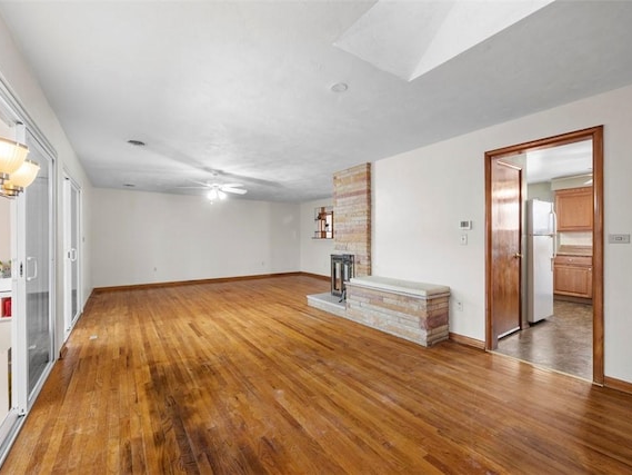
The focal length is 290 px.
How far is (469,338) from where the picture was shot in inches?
145

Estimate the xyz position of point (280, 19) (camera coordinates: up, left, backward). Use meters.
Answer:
(1.25, 0.21, -1.68)

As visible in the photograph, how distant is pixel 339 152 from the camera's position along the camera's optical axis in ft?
14.6

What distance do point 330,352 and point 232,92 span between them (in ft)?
9.41

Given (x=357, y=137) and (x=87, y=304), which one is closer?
(x=357, y=137)

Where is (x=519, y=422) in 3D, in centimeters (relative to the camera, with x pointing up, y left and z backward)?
(-133, -146, -216)

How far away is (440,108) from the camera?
2907mm

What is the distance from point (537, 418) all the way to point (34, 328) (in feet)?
13.5

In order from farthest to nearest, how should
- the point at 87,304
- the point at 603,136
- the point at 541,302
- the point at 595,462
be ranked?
the point at 87,304
the point at 541,302
the point at 603,136
the point at 595,462

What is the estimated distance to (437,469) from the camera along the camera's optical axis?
1.69 metres

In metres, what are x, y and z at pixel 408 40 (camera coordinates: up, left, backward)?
(1.40, -0.65, -2.10)

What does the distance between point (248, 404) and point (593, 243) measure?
3365 mm

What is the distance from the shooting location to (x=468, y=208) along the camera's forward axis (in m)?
3.70

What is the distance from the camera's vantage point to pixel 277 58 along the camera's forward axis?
80.5 inches

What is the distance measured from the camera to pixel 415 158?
14.1 ft

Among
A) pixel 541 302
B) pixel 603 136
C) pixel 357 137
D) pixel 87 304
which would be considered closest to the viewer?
pixel 603 136

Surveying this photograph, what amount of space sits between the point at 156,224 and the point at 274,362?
248 inches

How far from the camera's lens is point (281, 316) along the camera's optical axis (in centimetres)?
492

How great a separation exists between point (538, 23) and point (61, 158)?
4447mm

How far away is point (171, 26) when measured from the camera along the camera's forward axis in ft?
5.63

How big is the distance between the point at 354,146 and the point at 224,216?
574 centimetres

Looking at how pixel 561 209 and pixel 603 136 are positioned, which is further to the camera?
pixel 561 209

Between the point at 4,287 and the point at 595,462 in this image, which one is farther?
the point at 4,287
